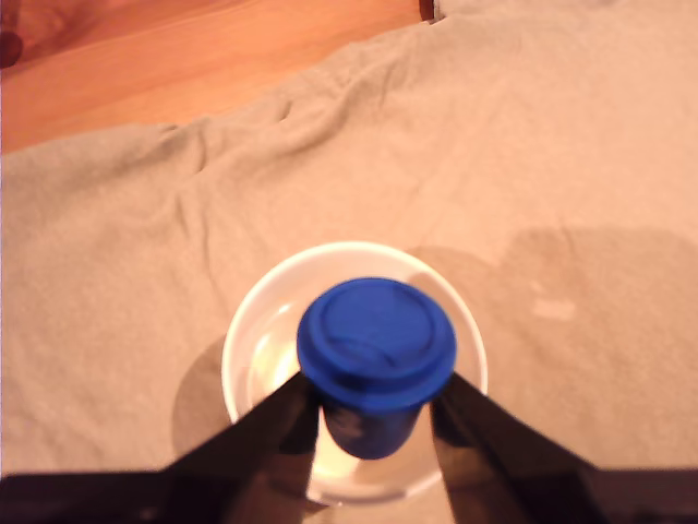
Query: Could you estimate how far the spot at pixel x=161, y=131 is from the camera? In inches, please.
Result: Around 9.9in
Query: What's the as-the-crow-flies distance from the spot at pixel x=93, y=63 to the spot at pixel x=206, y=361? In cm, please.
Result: Around 18.9cm
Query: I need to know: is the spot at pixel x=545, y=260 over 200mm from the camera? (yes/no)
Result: Yes
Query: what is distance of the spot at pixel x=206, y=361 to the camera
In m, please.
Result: Around 0.221m
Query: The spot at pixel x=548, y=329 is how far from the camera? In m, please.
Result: Around 0.248m
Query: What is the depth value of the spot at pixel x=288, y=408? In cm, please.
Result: Around 10.0cm
